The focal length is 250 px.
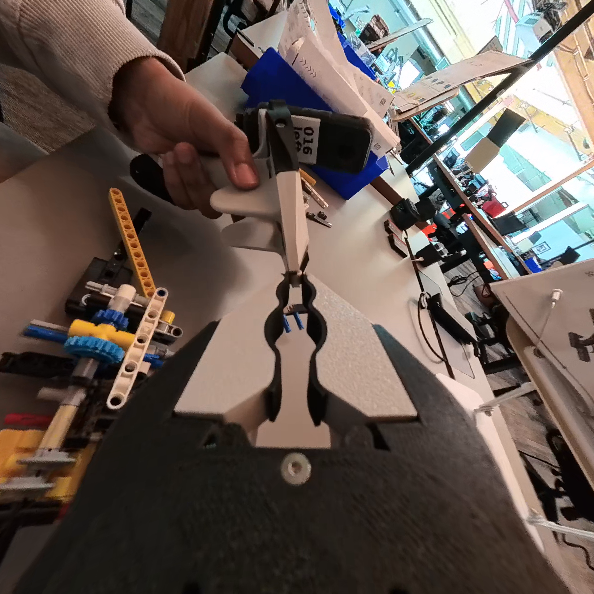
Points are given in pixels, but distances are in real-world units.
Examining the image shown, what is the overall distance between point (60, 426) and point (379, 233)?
58.9 cm

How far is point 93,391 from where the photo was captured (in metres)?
0.116

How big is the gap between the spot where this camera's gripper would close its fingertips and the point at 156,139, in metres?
0.173

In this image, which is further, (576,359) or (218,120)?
(576,359)

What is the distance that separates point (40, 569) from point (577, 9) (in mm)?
7490

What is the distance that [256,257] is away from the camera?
28.5 centimetres

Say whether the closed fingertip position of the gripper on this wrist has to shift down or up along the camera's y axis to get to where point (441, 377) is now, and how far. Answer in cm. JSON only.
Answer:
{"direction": "down", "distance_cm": 14.6}

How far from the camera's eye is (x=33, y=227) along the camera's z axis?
166mm

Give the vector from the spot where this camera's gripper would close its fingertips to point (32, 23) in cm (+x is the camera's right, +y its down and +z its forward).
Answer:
(-18.3, -17.4, 2.0)

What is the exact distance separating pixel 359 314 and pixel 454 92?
123.9cm

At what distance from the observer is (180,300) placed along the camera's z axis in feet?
0.671

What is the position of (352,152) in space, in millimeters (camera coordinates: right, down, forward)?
(52, -135, 233)

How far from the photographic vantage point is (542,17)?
393.6cm

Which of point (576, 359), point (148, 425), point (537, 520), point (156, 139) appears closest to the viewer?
point (148, 425)

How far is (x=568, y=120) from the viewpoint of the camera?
4850 millimetres

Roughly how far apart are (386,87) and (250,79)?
5.652m

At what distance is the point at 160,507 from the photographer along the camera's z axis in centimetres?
4.5

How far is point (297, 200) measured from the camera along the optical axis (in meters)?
0.153

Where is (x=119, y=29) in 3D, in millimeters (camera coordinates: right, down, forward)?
(-130, -195, 182)

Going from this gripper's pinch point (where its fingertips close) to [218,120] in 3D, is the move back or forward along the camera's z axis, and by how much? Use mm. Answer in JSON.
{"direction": "forward", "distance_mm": 19}

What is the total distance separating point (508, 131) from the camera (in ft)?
6.988

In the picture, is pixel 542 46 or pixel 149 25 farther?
pixel 149 25

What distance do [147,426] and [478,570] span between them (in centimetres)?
6.9

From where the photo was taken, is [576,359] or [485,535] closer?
[485,535]

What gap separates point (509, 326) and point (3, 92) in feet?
5.634

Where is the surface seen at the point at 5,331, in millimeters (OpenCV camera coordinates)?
(-158, 19, 135)

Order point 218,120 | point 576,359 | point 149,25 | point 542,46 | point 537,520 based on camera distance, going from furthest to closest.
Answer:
point 149,25, point 542,46, point 537,520, point 576,359, point 218,120
